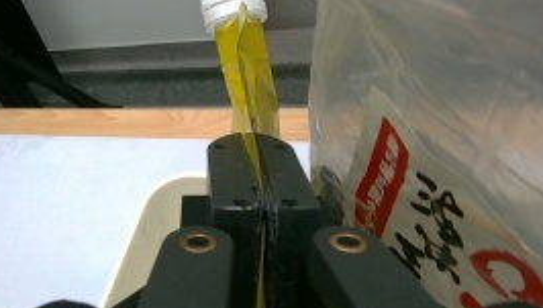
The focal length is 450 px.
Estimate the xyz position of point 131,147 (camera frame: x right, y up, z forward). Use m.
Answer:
(-0.134, 0.006, 0.409)

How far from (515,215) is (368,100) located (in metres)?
0.05

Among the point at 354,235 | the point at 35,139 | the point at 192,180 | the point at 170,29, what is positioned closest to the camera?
the point at 354,235

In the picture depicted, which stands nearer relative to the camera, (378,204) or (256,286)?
(256,286)

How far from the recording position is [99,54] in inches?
62.42

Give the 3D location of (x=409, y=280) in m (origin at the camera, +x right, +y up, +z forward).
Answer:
(0.019, -0.018, 0.065)

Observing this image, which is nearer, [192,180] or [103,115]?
[192,180]

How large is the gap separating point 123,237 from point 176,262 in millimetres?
300

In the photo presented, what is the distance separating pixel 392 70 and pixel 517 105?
0.100 feet

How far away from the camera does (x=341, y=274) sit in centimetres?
6.5

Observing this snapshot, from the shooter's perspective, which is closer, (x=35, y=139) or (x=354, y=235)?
(x=354, y=235)

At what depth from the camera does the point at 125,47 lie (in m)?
1.56

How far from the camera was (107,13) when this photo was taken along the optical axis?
4.768 ft

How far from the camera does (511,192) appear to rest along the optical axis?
10.3 centimetres

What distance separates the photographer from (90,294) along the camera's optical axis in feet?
1.02

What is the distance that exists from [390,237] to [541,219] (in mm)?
53

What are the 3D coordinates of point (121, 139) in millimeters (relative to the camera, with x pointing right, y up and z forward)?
(-147, 14, 418)

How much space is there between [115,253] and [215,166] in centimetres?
26.9

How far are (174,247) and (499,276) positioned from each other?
85 mm

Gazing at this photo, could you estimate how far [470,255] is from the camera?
0.12 meters

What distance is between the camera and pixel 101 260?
12.97 inches

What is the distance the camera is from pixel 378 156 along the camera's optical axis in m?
0.14

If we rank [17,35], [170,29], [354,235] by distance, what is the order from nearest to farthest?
[354,235]
[17,35]
[170,29]
